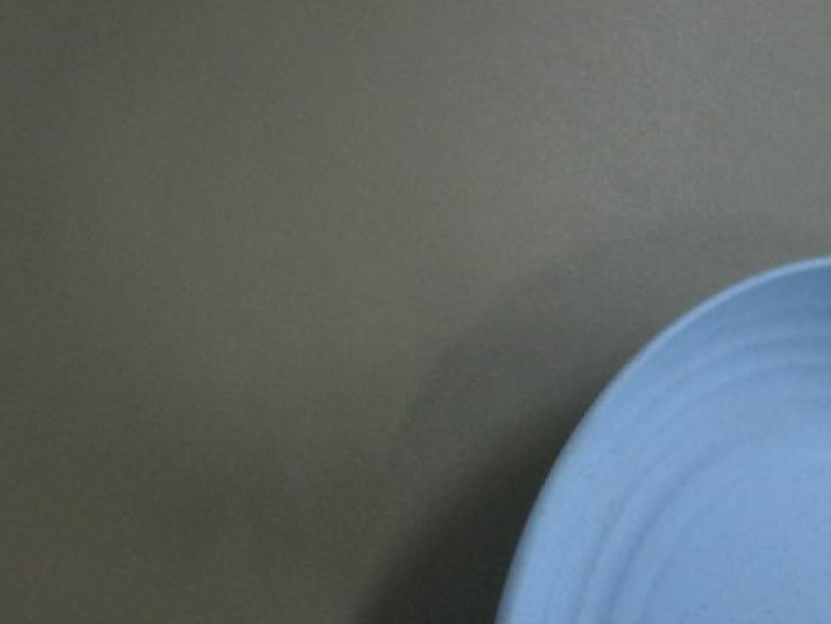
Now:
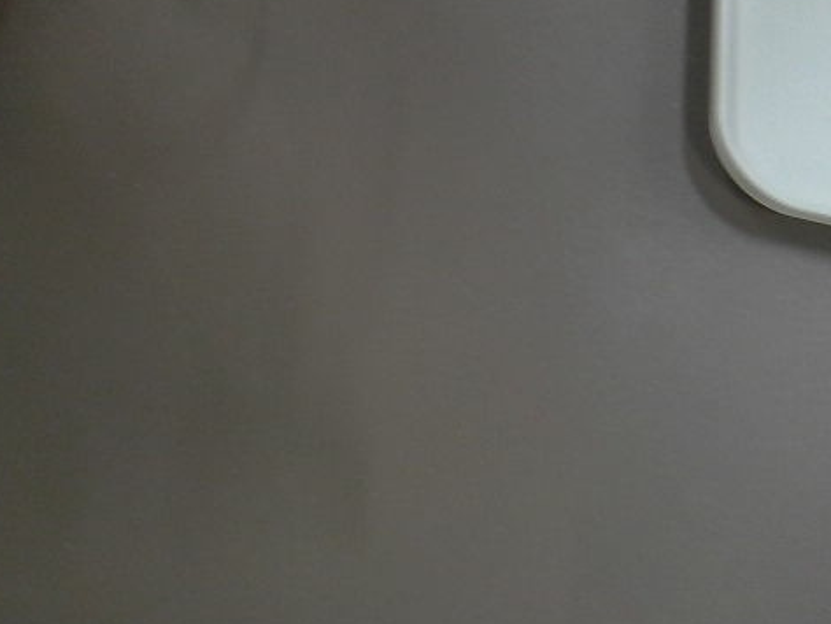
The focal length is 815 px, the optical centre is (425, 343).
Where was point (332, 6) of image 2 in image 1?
out of view
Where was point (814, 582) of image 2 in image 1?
[491, 89]
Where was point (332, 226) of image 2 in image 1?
out of view
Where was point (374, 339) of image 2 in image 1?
out of view
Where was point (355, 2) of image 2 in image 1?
out of view
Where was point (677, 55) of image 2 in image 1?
out of view
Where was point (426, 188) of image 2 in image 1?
out of view
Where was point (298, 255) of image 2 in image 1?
out of view
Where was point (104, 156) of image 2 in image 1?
out of view
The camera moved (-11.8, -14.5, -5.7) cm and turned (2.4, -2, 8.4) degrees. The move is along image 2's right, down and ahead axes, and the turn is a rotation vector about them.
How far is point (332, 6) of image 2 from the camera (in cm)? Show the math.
In image 1: out of view, so can't triangulate
Depth ≈ 31.0 cm
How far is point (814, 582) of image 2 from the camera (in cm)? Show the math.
In image 1: (491, 89)
Lens distortion: small
Corrected for the turn = (491, 89) rotated by (-2.4, 2, -8.4) degrees = (484, 116)
Disparity in y = 116 − 582 = -466 px
Pixels from centre = 116 − 343 = -227 px
Depth = (focal length × move down − pixels from centre × move ahead) ÷ disparity = (815 × (-14.5) − (-227) × (-5.7)) ÷ (-466) = (-11817.5 − 1293.9) ÷ (-466) = -13111.4 ÷ (-466) = 28.1 cm
